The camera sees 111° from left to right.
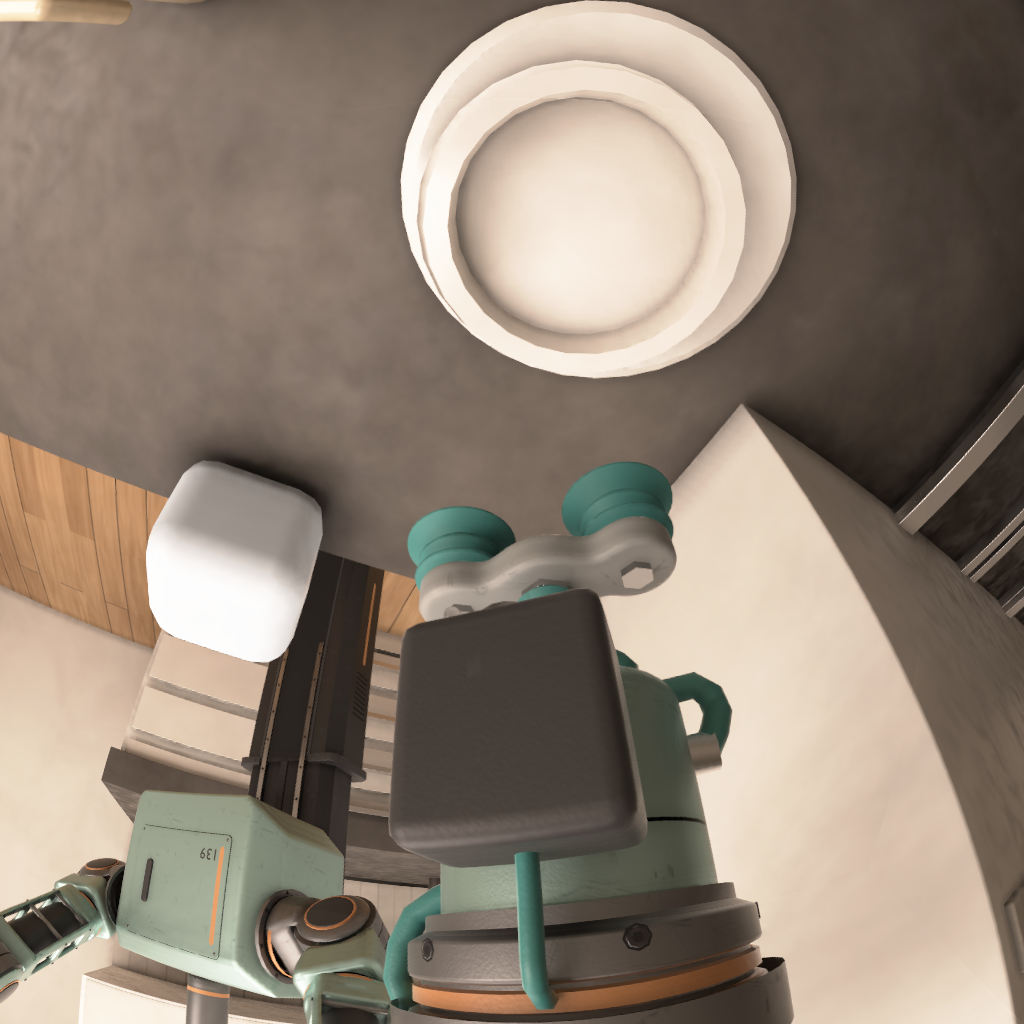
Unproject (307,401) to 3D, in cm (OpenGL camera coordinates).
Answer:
(-15.1, 8.2, -36.4)

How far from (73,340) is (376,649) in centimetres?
185.9

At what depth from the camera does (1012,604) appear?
634 mm

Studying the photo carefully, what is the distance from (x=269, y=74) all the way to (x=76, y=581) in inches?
98.77

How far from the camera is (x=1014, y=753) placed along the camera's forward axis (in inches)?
9.06

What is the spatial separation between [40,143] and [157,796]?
2.666 feet

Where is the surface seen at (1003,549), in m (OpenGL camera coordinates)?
(0.715, -0.055, -0.530)

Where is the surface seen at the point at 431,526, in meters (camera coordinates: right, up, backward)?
(-0.023, -0.004, -0.149)

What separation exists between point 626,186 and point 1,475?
93.53 inches

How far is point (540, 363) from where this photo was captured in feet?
0.951

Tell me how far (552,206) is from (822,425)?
0.304 m

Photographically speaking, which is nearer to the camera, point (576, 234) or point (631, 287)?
point (576, 234)

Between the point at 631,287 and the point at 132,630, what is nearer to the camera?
the point at 631,287

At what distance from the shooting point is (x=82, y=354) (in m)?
0.309

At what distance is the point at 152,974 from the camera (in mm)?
1127

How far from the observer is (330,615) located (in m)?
1.033

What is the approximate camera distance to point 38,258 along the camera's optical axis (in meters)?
0.248

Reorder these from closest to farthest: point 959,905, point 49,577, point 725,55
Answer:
1. point 959,905
2. point 725,55
3. point 49,577

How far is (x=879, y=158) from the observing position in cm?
24.4

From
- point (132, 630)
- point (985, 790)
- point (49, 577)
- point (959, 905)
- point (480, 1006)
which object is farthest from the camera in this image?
point (132, 630)

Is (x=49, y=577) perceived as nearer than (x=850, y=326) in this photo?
No

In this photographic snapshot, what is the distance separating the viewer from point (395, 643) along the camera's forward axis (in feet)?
6.798

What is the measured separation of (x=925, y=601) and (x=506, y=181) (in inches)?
16.10
